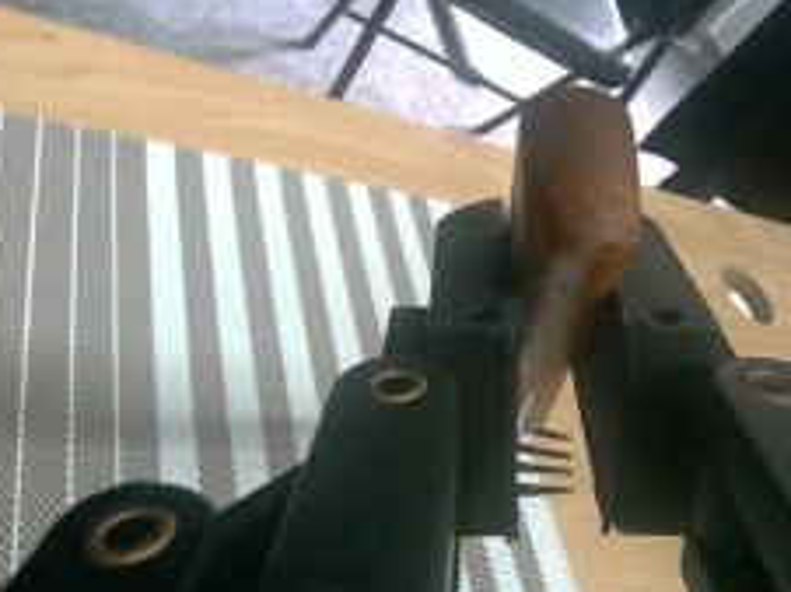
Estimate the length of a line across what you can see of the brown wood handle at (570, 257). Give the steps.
True size ≈ 1.3 cm
Opposite edges: (514, 260), (630, 254)
Size in pixels = sqrt((630 - 514)^2 + (260 - 254)^2) = 116 px
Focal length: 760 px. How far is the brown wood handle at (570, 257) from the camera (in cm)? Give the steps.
Depth = focal length * true size / size in pixels = 760 * 1.3 / 116 = 8.5 cm
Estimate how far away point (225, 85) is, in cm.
34.7
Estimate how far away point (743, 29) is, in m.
2.699
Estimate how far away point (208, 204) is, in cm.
29.8
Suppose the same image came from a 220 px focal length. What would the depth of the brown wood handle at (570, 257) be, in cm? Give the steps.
Depth = focal length * true size / size in pixels = 220 * 1.3 / 116 = 2.5 cm
